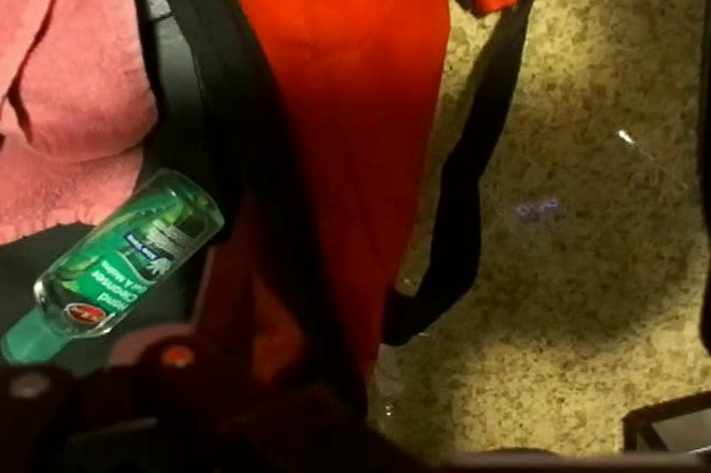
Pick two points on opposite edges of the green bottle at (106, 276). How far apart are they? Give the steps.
True size ≈ 3.7 cm
Edges: (77, 243), (133, 306)
Size in the image = √((133 − 77)² + (306 − 243)²) = 84 px
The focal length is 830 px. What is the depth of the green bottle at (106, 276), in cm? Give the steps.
Depth = focal length × true size ÷ size in the image = 830 × 3.7 ÷ 84 = 36.6 cm
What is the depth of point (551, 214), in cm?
41.1
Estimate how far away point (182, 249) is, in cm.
35.7
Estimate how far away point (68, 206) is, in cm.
34.8
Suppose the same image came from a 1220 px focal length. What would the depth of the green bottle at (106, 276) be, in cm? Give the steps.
Depth = focal length × true size ÷ size in the image = 1220 × 3.7 ÷ 84 = 53.7 cm
